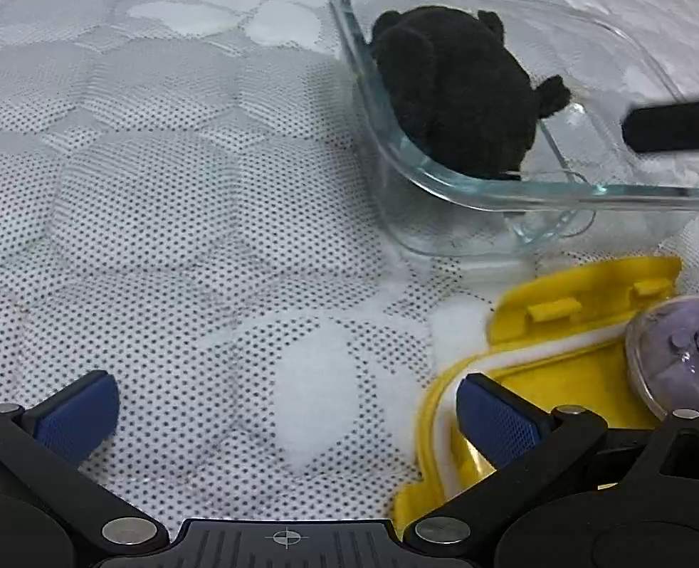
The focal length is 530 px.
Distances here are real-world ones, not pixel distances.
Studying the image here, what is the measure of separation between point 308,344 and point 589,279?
118 millimetres

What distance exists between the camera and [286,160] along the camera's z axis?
8.68 inches

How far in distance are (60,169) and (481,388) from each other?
0.178 meters

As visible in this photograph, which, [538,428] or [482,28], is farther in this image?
[482,28]

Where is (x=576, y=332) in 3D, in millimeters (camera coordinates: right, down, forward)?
(92, 20, 202)

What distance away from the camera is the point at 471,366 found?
185 millimetres

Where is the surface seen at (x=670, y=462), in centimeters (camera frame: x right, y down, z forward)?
(5.9, 3.3, 8.0)

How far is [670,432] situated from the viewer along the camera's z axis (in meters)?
0.084

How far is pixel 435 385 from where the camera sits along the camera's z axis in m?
0.181

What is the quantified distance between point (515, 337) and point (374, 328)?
0.056 m

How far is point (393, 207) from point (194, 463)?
127 mm

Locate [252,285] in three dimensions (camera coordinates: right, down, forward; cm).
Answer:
(-3.5, 0.0, 18.8)

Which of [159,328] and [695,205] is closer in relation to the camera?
[159,328]

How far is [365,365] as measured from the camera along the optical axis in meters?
0.180

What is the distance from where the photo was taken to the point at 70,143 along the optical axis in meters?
0.199

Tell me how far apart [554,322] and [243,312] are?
4.69 inches

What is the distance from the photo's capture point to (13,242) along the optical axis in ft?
0.559

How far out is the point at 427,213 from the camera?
0.722 feet

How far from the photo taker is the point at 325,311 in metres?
0.187

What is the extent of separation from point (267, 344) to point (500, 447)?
8.7cm

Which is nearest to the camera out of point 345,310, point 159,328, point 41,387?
point 41,387

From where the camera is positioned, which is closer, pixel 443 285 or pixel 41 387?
pixel 41 387

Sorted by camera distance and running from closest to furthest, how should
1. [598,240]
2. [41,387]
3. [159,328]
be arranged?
1. [41,387]
2. [159,328]
3. [598,240]
